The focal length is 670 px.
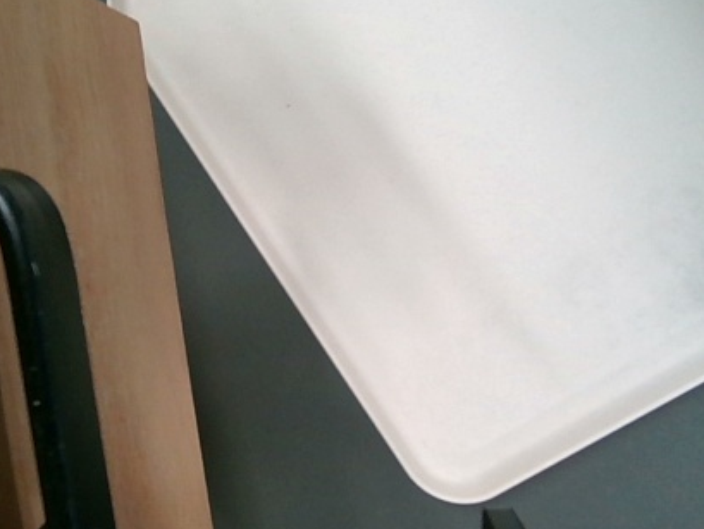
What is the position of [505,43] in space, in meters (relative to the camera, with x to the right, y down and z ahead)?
(0.079, -0.114, 0.352)

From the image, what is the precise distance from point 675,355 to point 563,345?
0.054 metres

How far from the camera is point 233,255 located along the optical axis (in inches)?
15.90

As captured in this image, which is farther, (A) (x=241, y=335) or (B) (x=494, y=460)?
(A) (x=241, y=335)

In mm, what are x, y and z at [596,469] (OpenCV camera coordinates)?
(130, 109, 353)

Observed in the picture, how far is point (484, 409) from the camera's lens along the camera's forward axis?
366 mm

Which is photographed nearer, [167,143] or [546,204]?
[546,204]

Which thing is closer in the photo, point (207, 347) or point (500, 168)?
point (500, 168)

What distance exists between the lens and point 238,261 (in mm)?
403

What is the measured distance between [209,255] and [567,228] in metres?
0.209

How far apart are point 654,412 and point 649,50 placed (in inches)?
7.14

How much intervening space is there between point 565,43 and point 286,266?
0.626 ft

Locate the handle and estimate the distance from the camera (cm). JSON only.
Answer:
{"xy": [54, 414], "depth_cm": 11.6}

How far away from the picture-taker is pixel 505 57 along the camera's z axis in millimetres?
353

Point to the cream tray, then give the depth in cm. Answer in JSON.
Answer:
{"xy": [484, 171], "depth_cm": 35.9}

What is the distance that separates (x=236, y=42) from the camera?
0.393m

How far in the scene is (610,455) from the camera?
351 mm

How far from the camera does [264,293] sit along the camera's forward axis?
0.400 metres

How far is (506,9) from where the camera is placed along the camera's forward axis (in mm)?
351
